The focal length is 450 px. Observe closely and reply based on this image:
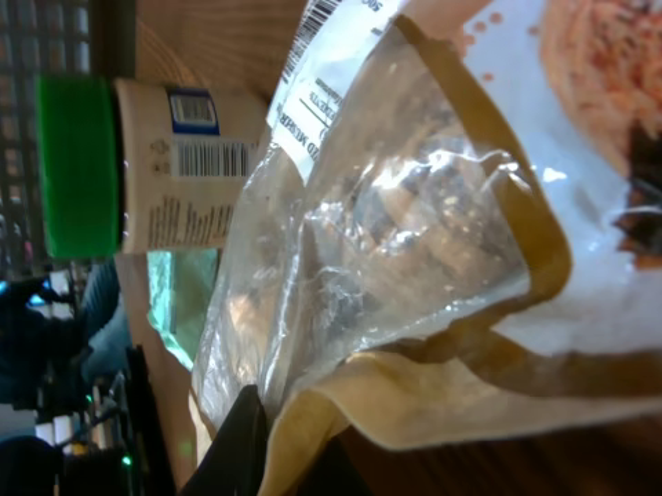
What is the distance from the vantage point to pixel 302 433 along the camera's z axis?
7.8 cm

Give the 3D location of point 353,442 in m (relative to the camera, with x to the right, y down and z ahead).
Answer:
(0.007, 0.062, 0.144)

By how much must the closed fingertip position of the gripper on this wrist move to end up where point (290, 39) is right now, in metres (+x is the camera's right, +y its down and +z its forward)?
(-0.005, -0.112, 0.071)

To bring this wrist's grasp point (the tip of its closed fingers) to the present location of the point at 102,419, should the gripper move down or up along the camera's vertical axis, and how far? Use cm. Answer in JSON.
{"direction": "down", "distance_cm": 16.0}

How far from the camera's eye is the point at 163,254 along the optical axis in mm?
240

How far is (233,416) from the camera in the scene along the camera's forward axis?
0.075m

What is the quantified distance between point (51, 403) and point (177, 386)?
1.536 meters

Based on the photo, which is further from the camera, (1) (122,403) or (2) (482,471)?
(1) (122,403)

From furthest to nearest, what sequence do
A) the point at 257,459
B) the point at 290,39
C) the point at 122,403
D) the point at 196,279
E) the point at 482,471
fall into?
the point at 122,403
the point at 196,279
the point at 290,39
the point at 482,471
the point at 257,459

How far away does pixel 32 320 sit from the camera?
71.90 inches

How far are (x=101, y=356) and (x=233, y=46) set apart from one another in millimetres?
1754

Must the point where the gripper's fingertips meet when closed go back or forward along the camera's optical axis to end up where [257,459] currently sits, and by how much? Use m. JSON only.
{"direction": "back", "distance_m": 0.022}

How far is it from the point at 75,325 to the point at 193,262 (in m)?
1.987

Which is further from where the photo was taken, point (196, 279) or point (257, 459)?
point (196, 279)

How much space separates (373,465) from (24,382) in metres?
1.959

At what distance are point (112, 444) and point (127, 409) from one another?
38 millimetres

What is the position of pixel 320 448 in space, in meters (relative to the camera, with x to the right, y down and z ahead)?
(-0.002, 0.030, 0.067)

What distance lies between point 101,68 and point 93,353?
1.520 metres

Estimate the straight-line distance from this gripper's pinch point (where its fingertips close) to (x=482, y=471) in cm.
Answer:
4.9

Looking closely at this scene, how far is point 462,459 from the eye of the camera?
0.360 ft

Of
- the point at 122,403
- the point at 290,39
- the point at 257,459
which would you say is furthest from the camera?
the point at 122,403

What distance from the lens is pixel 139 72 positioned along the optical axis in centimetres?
41.6

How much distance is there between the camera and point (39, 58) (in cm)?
39.4

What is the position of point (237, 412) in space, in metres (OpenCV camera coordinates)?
(-0.016, 0.029, 0.076)

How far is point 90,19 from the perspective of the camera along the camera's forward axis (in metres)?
0.412

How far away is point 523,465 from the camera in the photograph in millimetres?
96
